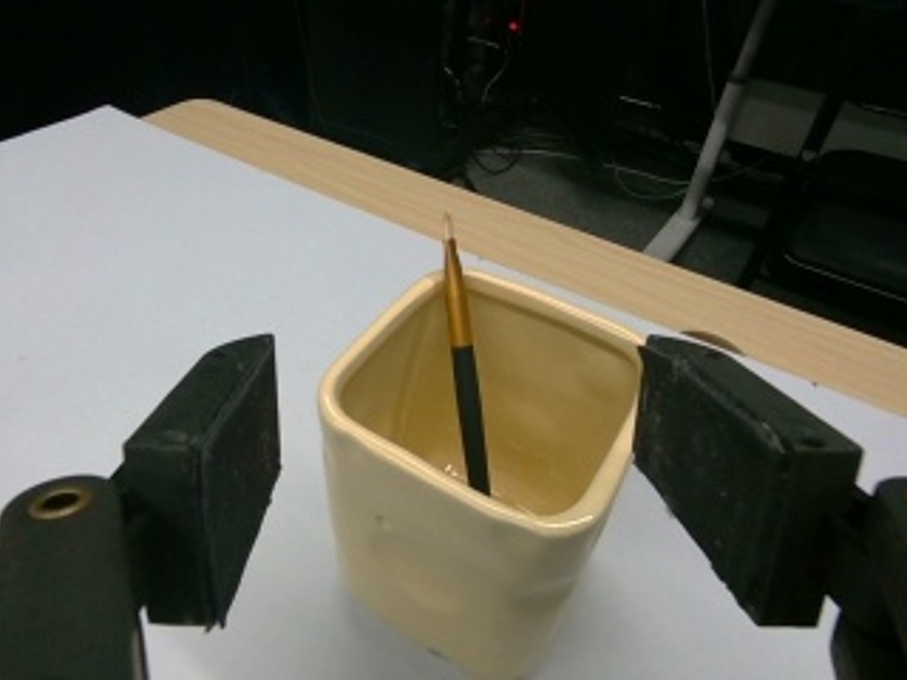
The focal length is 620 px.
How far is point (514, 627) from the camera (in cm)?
16.8
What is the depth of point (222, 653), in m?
0.220
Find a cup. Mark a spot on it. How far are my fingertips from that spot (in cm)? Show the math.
Where the fingertips would meet: pixel (455, 375), depth ≈ 11.2 cm
Cup: pixel (460, 559), depth ≈ 15.9 cm
Forward = object depth − fingertip depth = 15.9 − 11.2 = 4.7 cm
Right of the fingertips ≈ 0.5 cm
Down from the fingertips ≈ 5.1 cm
Total distance = √(forward² + right² + down²) = √(4.7² + 0.5² + 5.1²) = 7.0 cm
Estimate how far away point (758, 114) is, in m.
1.411
